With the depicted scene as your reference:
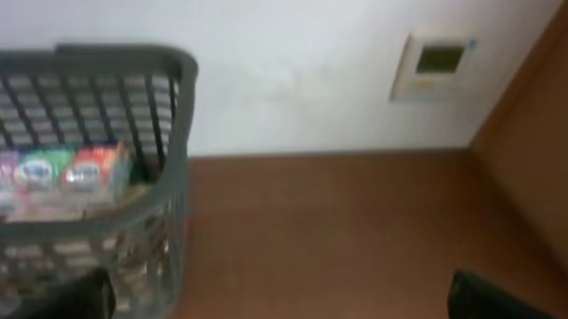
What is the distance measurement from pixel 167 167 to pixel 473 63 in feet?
2.003

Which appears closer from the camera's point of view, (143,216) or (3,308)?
(143,216)

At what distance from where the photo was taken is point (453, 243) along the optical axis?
58.0cm

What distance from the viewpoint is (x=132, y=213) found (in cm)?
25.5

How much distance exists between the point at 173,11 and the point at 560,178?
70.7 cm

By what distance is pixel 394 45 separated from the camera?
1.949 ft

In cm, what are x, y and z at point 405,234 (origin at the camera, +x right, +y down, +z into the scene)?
(21.2, 13.0, 58.8)

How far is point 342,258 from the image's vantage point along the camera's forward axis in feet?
1.793

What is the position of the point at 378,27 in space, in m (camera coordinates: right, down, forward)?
(0.159, -0.221, 0.569)

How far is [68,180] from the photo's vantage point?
1.234ft

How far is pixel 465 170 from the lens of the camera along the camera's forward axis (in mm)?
715

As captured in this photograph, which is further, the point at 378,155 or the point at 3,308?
the point at 378,155

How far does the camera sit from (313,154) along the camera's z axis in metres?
0.720

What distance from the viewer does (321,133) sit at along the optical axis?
28.22 inches

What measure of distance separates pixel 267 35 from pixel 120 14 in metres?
0.223

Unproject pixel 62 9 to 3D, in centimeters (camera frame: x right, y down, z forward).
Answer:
(-32.1, -21.6, 48.3)

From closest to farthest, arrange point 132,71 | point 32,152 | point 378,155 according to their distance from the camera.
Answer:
point 32,152, point 132,71, point 378,155

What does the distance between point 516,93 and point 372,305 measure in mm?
522

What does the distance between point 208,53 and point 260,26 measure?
3.77 inches

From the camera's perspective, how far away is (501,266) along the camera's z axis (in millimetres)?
554

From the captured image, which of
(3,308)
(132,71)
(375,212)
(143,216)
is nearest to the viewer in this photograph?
(143,216)

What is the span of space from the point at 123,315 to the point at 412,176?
0.561 metres
